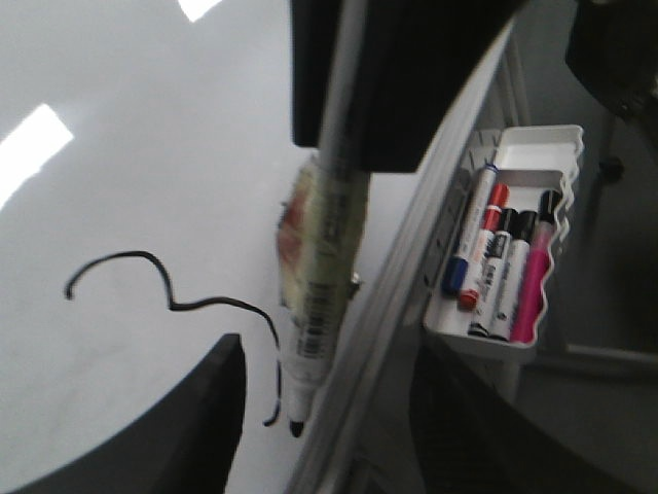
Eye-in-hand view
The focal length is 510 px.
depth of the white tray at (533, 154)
0.571 m

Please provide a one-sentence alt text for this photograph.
A black gripper is positioned near a white surface bearing a wavy black line, with a white tray of coloured markers on the right.

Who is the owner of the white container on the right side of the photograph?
The photograph does not show who owns the white container.

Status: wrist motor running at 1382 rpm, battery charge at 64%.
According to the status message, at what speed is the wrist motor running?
The wrist motor is running at 1382 rpm.

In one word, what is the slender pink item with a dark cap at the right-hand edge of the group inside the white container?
Marker

